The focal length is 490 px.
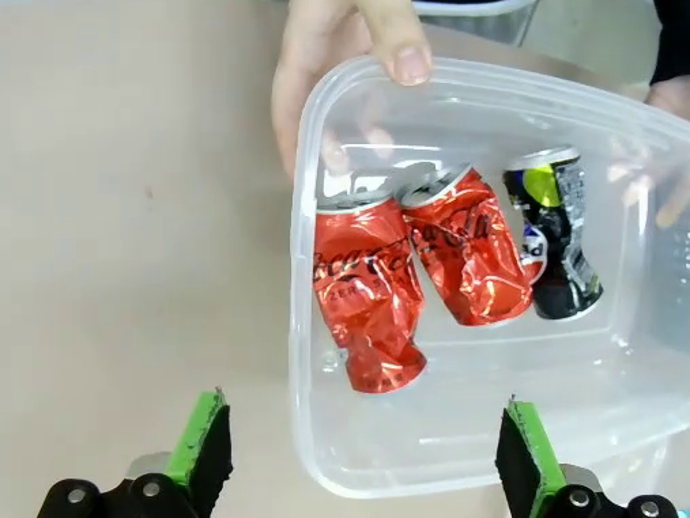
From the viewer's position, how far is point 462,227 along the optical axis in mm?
267

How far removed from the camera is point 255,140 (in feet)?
1.270

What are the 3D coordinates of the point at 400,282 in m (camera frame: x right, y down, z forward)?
(0.031, 0.013, 0.273)

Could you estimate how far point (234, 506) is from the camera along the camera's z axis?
0.406m

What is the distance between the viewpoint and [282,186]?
0.396m

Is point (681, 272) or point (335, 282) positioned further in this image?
point (681, 272)

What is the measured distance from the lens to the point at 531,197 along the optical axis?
29.1 cm

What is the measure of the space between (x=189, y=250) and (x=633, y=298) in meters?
0.372

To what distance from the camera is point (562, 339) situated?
0.365 m

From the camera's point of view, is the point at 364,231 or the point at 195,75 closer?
the point at 364,231

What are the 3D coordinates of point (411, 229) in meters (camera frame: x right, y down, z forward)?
(0.038, -0.017, 0.280)

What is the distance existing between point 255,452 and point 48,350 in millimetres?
201

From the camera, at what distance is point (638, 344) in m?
0.367

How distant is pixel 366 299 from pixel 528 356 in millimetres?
165

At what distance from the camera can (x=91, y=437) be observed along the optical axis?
368 mm

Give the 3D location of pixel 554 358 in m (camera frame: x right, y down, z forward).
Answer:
(0.166, 0.077, 0.361)

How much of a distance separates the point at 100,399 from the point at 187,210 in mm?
176

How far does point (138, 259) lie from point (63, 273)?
0.066 m

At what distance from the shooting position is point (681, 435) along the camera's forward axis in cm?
56.8

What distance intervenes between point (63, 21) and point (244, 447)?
404 mm

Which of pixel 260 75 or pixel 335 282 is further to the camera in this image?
pixel 260 75
